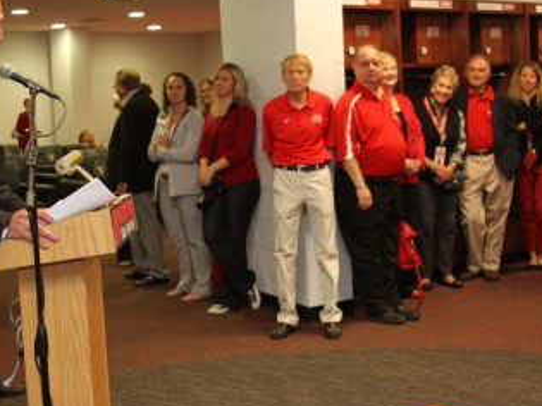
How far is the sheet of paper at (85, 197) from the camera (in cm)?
235.2
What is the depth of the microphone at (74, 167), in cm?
246.5
